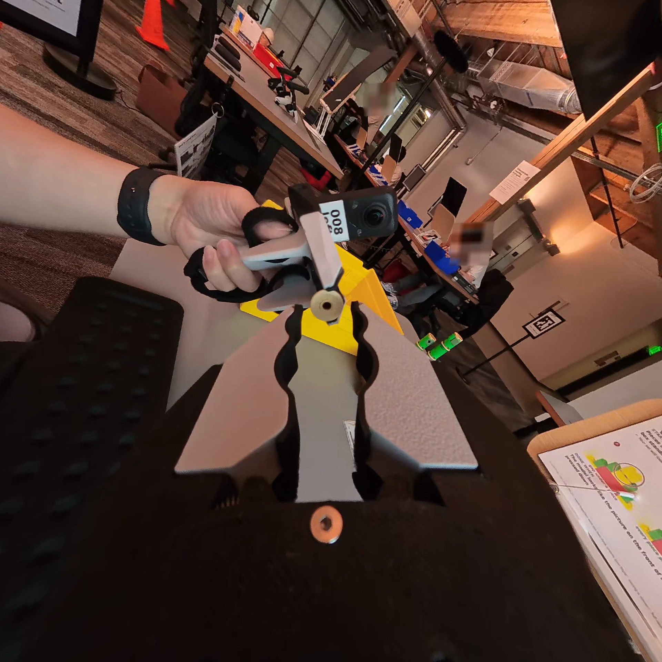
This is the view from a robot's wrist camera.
### Check whether the distance from the camera to the instruction sheet located at <616, 501> is below 8.7 inches.
no

### hey which is further back, the surface at <363, 281> or the surface at <453, 467>
Reply in plain English.
The surface at <363, 281> is further.

### Which one is deeper in the image, the surface at <210, 412> or the surface at <252, 12>? Reply in plain English.
the surface at <252, 12>

